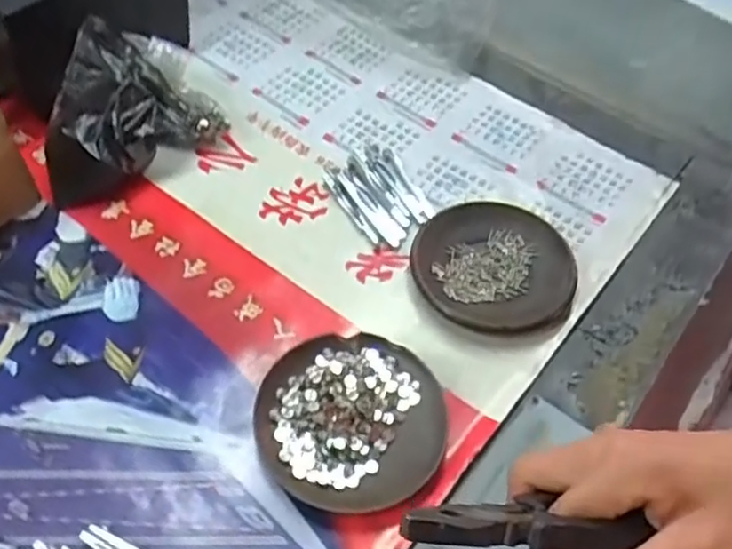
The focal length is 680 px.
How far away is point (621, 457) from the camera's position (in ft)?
0.946

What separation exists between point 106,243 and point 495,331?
0.289m

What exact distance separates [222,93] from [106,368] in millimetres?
281

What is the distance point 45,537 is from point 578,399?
0.334 metres

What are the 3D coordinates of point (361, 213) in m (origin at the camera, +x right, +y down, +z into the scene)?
(-0.004, -0.046, 0.525)

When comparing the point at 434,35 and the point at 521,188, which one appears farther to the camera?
the point at 434,35

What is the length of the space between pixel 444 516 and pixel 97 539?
0.211 m

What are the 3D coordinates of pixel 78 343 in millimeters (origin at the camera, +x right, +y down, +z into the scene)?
(-191, 46, 445)

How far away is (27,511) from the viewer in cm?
37.9

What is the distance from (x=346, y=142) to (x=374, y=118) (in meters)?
0.043

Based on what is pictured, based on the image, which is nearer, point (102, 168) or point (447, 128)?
point (102, 168)

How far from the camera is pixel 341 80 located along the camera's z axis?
2.081 ft

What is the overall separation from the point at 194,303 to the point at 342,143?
0.642 ft

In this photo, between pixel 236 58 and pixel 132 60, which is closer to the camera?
pixel 132 60

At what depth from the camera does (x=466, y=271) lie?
0.491 metres

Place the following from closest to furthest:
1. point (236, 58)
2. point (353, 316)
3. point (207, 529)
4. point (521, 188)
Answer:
point (207, 529)
point (353, 316)
point (521, 188)
point (236, 58)

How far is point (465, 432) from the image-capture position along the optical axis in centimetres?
42.1

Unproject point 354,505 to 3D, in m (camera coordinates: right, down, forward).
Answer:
(-0.007, 0.133, 0.381)

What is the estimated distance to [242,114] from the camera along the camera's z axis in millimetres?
601

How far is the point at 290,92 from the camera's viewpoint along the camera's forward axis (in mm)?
618

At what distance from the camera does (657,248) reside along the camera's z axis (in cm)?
51.1

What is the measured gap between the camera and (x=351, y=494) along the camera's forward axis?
0.385 meters

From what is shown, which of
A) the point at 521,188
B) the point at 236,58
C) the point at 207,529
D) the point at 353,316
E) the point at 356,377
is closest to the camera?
the point at 207,529
